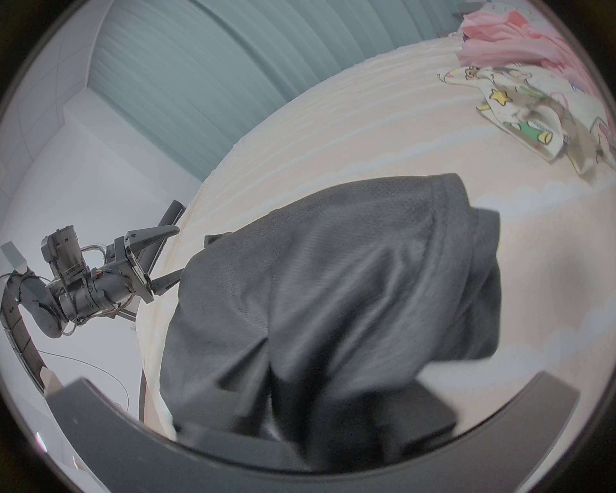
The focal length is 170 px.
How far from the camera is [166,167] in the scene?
163.5cm

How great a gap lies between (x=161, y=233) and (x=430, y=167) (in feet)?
0.95

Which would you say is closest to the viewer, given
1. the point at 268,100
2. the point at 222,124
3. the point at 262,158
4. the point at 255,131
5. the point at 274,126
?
the point at 262,158

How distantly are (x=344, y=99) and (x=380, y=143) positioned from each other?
0.837 feet

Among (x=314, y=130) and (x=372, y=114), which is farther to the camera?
(x=314, y=130)

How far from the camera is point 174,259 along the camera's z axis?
41.1 cm

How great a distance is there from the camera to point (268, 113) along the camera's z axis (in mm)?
1188

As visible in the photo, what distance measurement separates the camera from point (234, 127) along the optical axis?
1.34 metres

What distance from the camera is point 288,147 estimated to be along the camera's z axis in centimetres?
28.0

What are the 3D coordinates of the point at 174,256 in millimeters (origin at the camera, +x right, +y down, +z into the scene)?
(-419, 29, 436)

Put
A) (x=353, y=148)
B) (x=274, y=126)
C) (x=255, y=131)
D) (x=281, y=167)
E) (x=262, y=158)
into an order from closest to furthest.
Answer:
(x=353, y=148)
(x=281, y=167)
(x=262, y=158)
(x=274, y=126)
(x=255, y=131)

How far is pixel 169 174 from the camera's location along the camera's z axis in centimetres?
168.6

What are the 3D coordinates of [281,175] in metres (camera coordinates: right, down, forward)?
(-0.038, -0.103, 0.228)

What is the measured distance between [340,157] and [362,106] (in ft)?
0.48

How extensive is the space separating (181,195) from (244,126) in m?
1.30

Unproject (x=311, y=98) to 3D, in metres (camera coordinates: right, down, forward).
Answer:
(0.015, -0.544, 0.485)

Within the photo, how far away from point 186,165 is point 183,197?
444 millimetres

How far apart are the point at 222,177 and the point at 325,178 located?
0.56m

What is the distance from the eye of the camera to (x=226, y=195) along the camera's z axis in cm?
36.6

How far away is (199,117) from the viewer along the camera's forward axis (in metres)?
1.22

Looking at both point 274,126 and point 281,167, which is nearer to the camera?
point 281,167

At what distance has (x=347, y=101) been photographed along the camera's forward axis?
258 mm

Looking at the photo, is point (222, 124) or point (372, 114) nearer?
point (372, 114)
